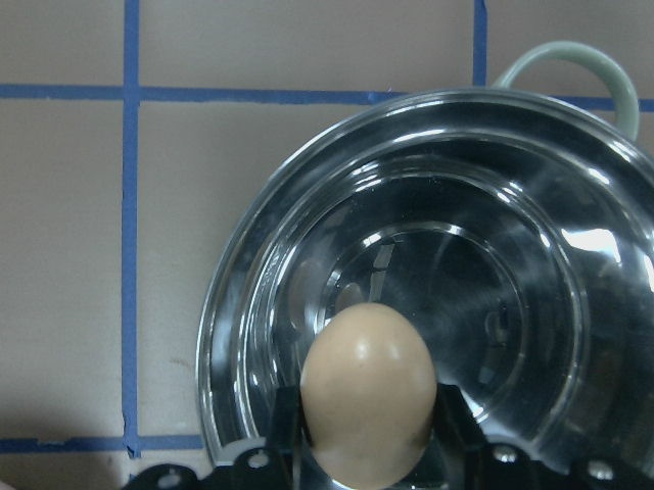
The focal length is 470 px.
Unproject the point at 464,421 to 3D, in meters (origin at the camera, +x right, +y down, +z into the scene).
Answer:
(0.037, 0.050, 0.132)

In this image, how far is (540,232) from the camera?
25.1 cm

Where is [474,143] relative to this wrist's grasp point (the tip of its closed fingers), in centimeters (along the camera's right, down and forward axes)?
(5.2, -10.3, 5.0)

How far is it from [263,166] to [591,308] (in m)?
0.215

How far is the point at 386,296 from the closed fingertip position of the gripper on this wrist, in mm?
121

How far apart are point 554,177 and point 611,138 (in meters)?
0.031

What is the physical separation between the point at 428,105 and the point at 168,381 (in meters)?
0.245

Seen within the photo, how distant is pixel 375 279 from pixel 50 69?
268mm

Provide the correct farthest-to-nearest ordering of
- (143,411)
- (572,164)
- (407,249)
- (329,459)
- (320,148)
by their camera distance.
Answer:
(143,411) → (407,249) → (572,164) → (320,148) → (329,459)

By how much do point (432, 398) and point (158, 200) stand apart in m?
0.243

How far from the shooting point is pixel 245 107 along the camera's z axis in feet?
1.058

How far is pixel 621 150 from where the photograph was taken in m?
0.195

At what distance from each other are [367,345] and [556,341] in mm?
162

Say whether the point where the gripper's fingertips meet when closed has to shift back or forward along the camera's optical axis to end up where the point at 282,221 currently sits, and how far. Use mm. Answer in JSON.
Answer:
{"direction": "forward", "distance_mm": 36}

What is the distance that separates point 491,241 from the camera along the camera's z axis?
0.268 meters

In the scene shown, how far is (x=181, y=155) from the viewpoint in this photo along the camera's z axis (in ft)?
1.058

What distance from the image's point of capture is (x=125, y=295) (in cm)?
32.1

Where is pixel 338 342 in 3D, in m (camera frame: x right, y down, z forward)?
(0.002, 0.031, 0.149)

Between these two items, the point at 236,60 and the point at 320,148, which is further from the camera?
the point at 236,60

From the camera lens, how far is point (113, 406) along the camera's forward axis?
31.8cm

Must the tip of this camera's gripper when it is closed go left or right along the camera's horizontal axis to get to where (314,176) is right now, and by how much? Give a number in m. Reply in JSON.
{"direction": "left", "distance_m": 0.019}

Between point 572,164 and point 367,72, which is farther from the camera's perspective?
point 367,72

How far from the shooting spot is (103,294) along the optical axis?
321mm

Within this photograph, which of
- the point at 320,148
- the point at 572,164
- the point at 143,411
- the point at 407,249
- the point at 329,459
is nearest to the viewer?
the point at 329,459

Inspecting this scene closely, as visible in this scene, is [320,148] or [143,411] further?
[143,411]

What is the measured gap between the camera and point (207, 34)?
12.78 inches

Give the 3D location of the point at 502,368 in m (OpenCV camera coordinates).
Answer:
(0.100, 0.073, 0.277)
